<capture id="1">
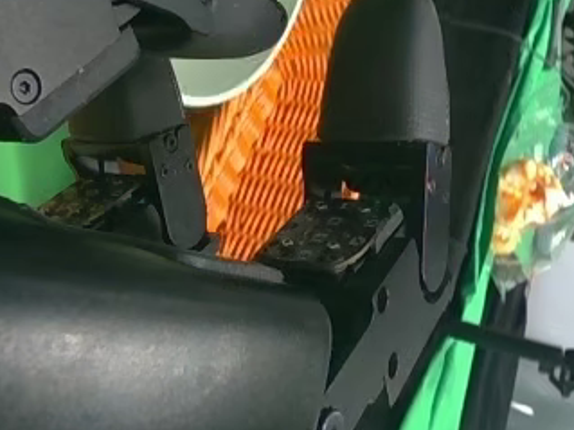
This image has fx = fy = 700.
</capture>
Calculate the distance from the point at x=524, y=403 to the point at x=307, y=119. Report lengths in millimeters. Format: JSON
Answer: {"result_mm": 1089}
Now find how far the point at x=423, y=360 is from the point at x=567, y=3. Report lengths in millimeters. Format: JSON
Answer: {"result_mm": 736}
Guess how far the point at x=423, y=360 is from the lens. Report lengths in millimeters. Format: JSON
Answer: {"result_mm": 820}
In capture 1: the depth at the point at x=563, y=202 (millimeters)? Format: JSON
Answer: {"result_mm": 952}
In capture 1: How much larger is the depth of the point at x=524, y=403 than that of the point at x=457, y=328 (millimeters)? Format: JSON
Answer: {"result_mm": 592}
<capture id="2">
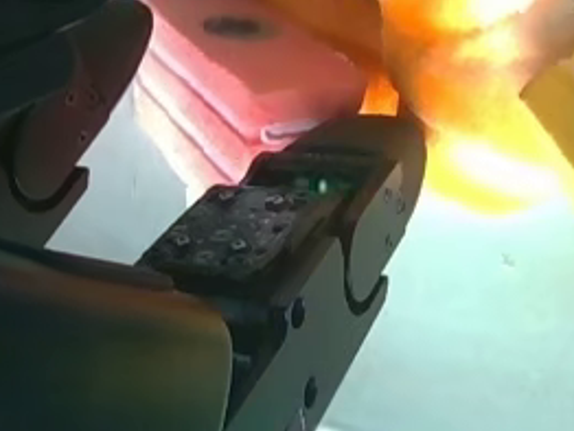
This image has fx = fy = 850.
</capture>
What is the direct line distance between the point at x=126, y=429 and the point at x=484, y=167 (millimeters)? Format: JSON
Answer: {"result_mm": 116}
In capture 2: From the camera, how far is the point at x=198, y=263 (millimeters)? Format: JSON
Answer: {"result_mm": 105}
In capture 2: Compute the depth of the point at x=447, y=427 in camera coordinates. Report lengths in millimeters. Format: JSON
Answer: {"result_mm": 196}
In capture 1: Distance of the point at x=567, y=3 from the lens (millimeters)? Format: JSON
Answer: {"result_mm": 1179}
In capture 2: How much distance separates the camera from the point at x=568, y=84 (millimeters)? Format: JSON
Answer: {"result_mm": 136}
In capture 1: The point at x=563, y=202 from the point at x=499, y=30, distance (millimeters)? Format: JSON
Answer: {"result_mm": 275}
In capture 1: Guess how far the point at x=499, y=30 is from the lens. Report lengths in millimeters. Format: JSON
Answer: {"result_mm": 1007}
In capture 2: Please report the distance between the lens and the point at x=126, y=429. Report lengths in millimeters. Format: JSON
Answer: {"result_mm": 69}
